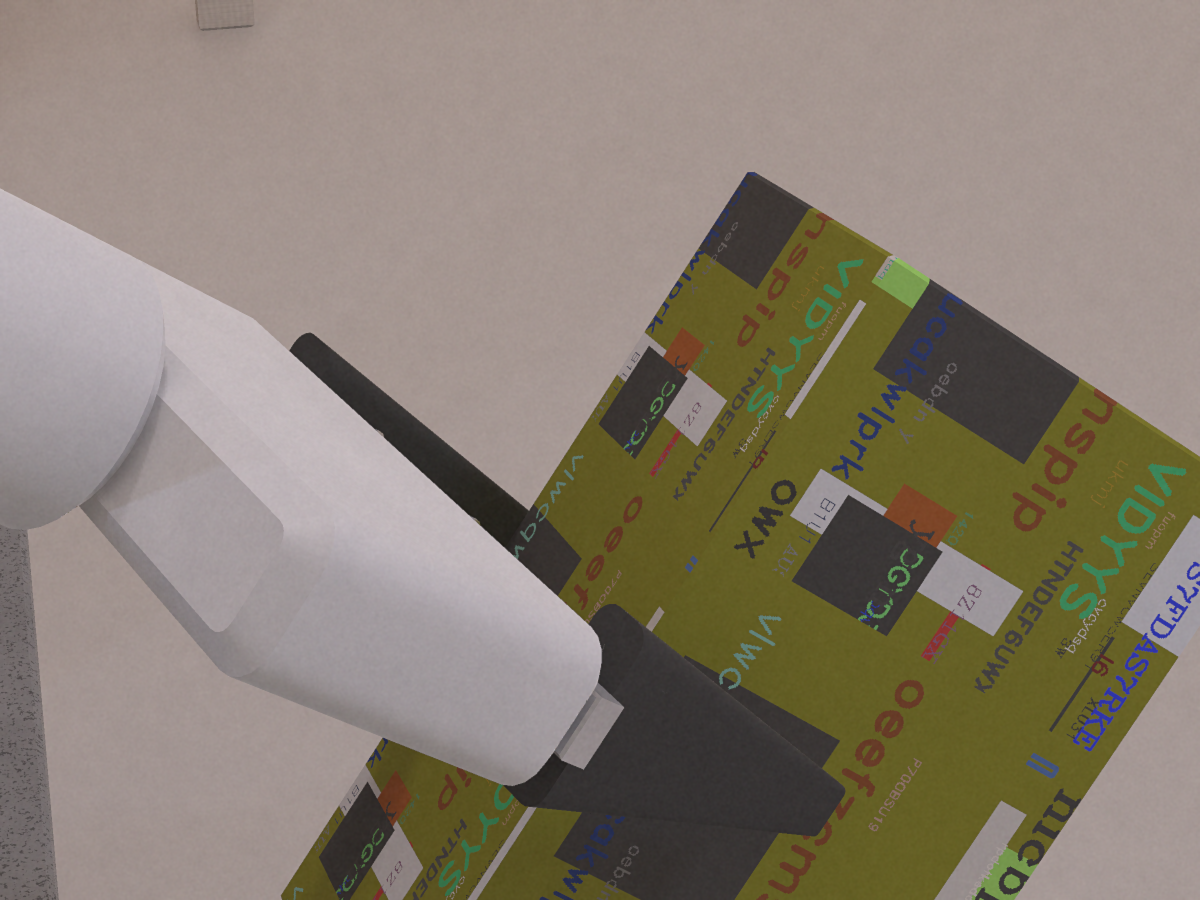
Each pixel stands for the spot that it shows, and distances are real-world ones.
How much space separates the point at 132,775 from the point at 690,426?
146.7 cm

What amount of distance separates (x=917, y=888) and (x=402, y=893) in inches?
3.70

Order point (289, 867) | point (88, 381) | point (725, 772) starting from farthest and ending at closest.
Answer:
point (289, 867) > point (725, 772) > point (88, 381)

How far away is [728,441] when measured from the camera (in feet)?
1.58

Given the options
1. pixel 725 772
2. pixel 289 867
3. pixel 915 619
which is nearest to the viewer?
pixel 725 772

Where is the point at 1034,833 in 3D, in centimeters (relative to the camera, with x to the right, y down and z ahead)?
(8.0, 7.1, 51.0)

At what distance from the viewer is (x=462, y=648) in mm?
388

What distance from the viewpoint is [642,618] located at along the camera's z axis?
0.48 m

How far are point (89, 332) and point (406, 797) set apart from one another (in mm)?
156

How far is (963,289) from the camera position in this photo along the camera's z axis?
104.67 inches

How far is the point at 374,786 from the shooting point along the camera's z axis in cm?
53.3

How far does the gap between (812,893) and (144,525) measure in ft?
0.53

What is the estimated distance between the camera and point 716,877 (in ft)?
1.61

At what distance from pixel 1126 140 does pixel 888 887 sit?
8.572 ft

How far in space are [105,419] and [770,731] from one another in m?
0.12

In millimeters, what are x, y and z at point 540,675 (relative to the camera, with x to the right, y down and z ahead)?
(-9, 32, 398)

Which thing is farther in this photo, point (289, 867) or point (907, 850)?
point (289, 867)

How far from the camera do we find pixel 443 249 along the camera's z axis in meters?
2.77

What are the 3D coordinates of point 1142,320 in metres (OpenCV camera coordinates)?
(0.507, -0.121, 2.586)

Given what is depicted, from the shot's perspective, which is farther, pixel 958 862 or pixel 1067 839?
pixel 1067 839

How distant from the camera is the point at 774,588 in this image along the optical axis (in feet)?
1.57

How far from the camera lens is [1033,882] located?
1.78 meters

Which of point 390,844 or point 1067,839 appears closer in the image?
point 390,844
